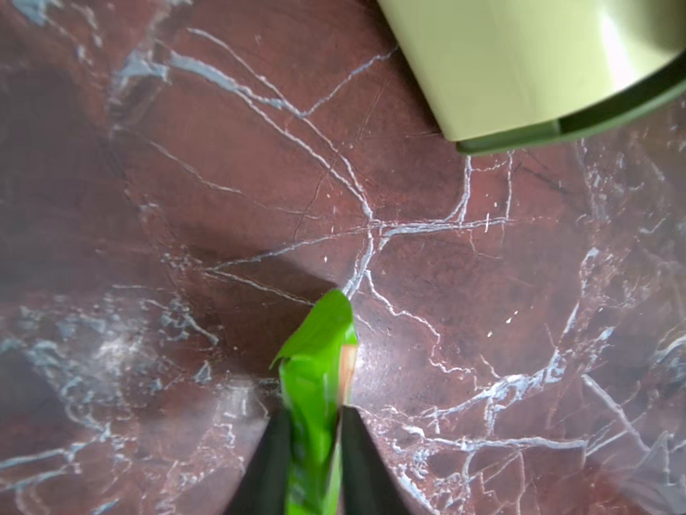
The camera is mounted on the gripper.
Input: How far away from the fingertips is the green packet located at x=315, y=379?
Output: 2.2 centimetres.
